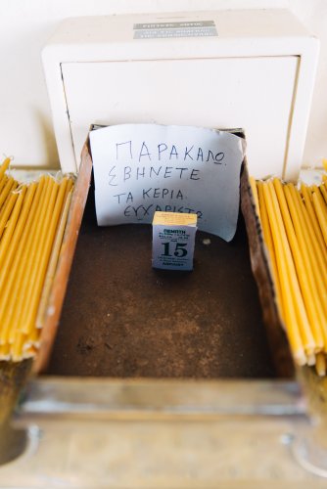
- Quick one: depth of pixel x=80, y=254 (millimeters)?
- 910 millimetres.
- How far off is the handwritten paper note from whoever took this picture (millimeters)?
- 928 millimetres.
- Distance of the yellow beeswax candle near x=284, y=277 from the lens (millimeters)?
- 820 millimetres.
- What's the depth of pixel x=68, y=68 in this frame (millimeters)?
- 909 millimetres.
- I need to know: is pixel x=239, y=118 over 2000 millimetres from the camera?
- No.
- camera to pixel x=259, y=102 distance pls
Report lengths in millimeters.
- 928 millimetres.
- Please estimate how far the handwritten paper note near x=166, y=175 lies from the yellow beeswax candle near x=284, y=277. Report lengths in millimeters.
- 207 millimetres.
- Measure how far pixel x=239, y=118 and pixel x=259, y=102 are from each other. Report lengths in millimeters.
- 33 millimetres.
